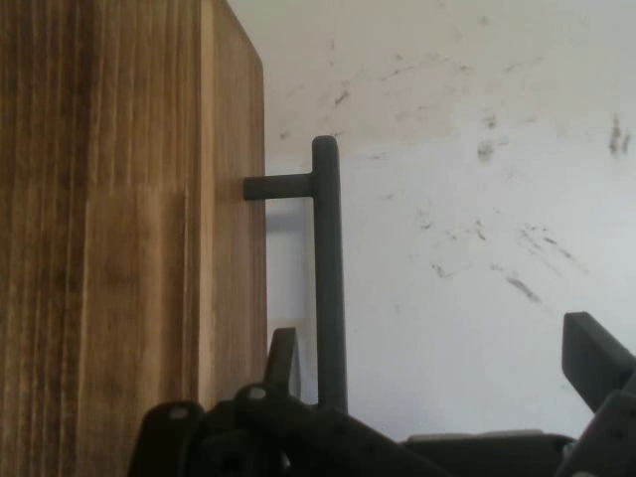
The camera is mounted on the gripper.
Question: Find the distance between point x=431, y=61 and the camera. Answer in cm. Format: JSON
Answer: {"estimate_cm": 41.0}

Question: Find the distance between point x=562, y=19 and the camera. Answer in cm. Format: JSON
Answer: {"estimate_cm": 40.1}

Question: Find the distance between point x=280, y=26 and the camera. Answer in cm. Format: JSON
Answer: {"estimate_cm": 43.3}

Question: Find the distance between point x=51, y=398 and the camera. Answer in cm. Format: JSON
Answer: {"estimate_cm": 26.7}

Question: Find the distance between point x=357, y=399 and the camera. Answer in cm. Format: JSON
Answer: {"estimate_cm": 38.0}

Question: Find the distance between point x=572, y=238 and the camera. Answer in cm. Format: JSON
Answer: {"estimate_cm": 37.5}

